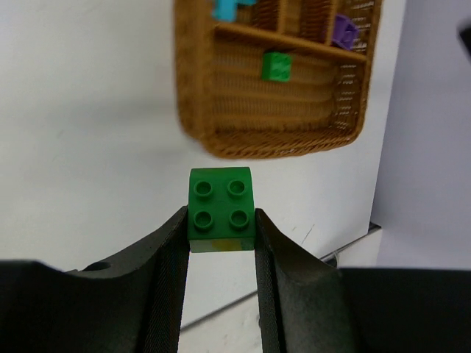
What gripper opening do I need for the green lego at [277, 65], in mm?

37 millimeters.

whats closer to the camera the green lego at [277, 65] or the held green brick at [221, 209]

The held green brick.

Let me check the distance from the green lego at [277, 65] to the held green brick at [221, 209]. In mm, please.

272 millimeters.

